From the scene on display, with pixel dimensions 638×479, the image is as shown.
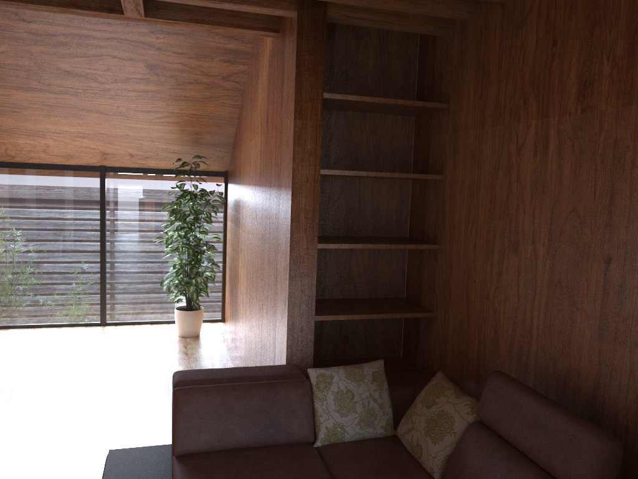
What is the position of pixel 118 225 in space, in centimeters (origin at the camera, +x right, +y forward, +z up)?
(-204, 539, 17)

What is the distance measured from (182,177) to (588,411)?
445 cm

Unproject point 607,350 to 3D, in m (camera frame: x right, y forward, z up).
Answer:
(0.95, 1.88, -0.37)

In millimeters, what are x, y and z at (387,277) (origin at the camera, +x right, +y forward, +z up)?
(366, 3417, -217)

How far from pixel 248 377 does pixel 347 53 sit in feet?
6.21

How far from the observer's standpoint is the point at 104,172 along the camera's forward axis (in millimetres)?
5272

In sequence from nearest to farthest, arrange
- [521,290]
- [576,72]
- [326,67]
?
1. [576,72]
2. [521,290]
3. [326,67]

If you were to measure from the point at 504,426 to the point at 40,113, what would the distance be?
4240 mm

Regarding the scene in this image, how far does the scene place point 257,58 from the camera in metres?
3.86

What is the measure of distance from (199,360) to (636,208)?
3.58 meters

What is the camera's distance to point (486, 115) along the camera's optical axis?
2.60m

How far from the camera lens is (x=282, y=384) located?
2.53 meters

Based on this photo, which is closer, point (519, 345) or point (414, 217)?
point (519, 345)

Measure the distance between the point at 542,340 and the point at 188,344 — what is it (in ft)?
11.4

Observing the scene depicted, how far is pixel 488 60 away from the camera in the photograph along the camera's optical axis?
259 cm

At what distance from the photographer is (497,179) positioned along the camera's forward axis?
251 cm

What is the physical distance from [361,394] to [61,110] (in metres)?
3.50

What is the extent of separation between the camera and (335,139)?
3.23 meters

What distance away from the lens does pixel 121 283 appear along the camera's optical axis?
5.46m

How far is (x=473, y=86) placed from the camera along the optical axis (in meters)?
2.71

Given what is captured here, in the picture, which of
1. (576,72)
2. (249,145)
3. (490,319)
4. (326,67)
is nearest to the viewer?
(576,72)

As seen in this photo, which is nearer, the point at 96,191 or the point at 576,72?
the point at 576,72

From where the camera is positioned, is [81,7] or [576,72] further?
[81,7]
